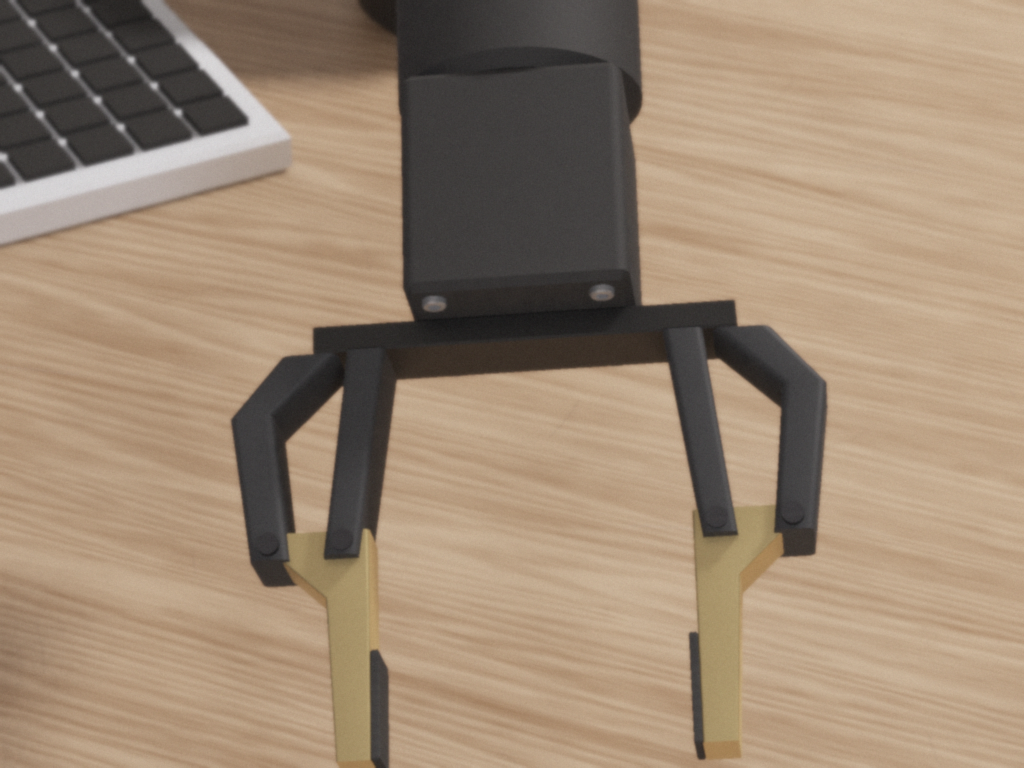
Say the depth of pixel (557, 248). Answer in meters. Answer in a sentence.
Seen from the camera, pixel (557, 248) lies at a depth of 0.618 m.
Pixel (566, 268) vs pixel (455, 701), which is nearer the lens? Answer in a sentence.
Of the two, pixel (566, 268) and pixel (455, 701), the one nearest the camera is pixel (566, 268).
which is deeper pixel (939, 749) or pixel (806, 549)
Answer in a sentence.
From the camera's viewpoint, the farther of pixel (939, 749) and pixel (806, 549) is pixel (939, 749).
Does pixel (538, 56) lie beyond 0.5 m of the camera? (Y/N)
Y
